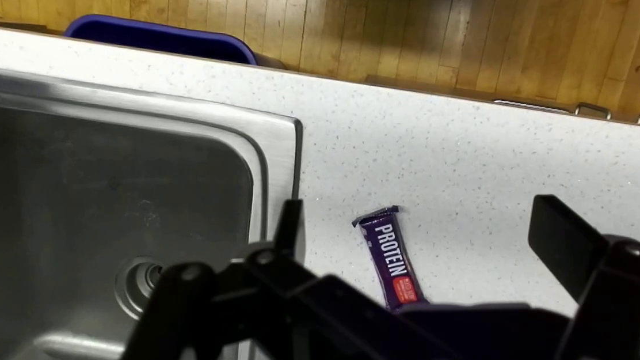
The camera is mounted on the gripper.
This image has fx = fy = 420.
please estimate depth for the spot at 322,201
446 mm.
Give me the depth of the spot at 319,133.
426 mm.
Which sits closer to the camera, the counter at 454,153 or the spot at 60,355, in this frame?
The counter at 454,153.
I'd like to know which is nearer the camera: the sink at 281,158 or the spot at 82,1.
The sink at 281,158.
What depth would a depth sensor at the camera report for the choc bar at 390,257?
435 mm.
